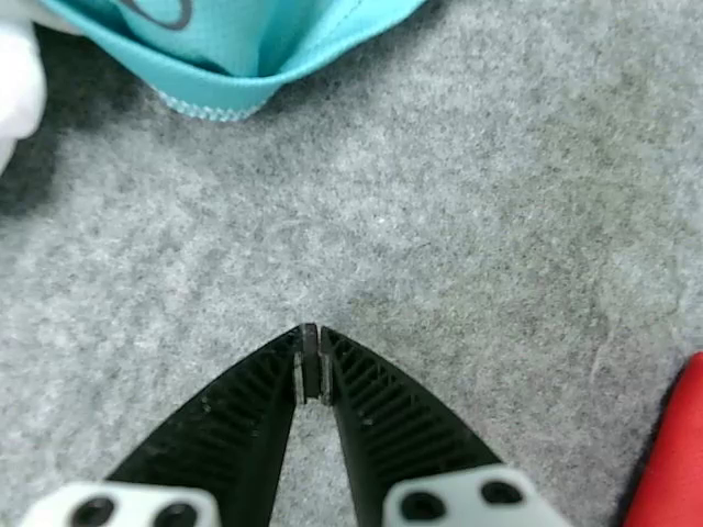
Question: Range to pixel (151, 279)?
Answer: Estimated at 13.3 cm.

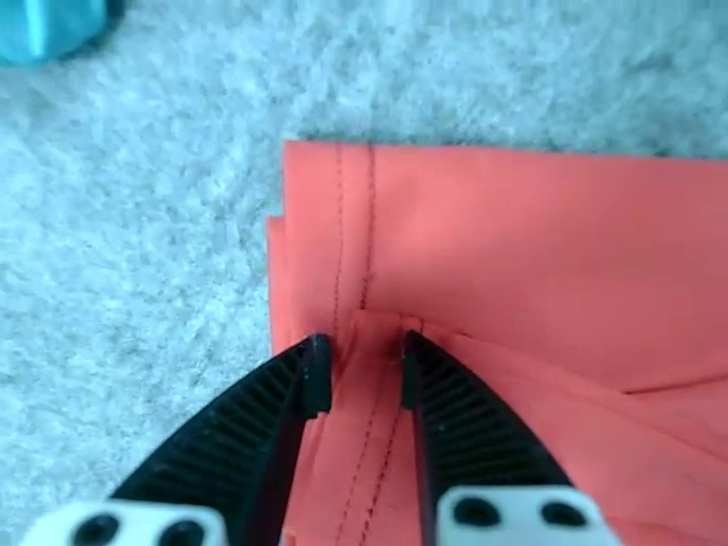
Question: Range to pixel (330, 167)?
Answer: Estimated at 11.1 cm.

